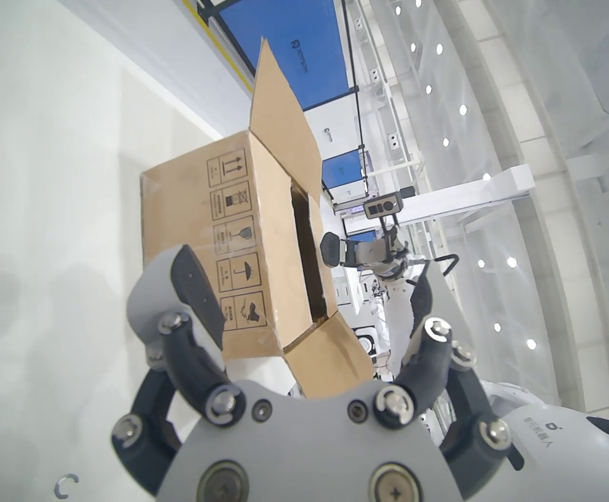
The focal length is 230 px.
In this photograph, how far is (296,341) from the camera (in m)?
0.249

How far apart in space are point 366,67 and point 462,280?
578.2 cm

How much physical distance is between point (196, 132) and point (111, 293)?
12.51 inches

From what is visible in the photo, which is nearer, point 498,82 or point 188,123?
point 188,123

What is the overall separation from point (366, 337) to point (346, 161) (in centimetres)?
319.0

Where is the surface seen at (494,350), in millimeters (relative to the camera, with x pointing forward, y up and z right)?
(5173, -2376, 4354)

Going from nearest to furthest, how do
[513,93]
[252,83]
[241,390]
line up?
[241,390] < [252,83] < [513,93]

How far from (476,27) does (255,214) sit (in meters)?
6.125

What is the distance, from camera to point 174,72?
1.305 meters

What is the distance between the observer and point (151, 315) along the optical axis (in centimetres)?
7.8

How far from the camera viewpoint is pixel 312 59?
7.326ft

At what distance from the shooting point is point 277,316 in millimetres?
219

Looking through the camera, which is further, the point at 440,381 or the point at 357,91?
the point at 357,91

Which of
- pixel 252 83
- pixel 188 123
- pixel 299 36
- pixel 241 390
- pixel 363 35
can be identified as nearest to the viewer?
pixel 241 390

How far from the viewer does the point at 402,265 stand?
0.404 metres

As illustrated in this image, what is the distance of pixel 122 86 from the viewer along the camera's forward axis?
276 millimetres

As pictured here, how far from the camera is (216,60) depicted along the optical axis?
1827mm

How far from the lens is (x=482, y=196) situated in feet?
14.154

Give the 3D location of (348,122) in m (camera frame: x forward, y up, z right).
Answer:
(3.214, 1.834, 0.534)

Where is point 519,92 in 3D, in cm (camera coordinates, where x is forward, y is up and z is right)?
(350.6, 268.6, 353.4)

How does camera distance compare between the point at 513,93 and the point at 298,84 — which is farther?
the point at 513,93

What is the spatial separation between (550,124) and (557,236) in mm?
1803

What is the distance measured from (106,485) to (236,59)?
299.3 centimetres
